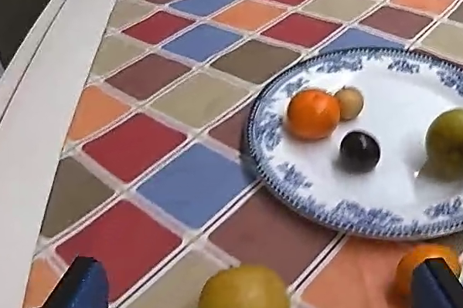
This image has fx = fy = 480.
### Quick check: is the orange seen at <313, 111> too wide for fingers that open to 60 mm? Format: JSON
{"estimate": false}

### one word, left or right: which side of the orange seen at <313, 111> is the blue-rimmed plate seen at <408, 90> on in the picture? Format: JSON
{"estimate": "right"}

### In the camera's frame, what displacement brings the orange seen at <313, 111> to where the dark round fruit seen at <361, 153> is? Give left/right, up/down and forward/back. Answer in millimeters. Use signs: + is right and down and forward. Format: JSON
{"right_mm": 31, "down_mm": 30, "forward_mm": -24}

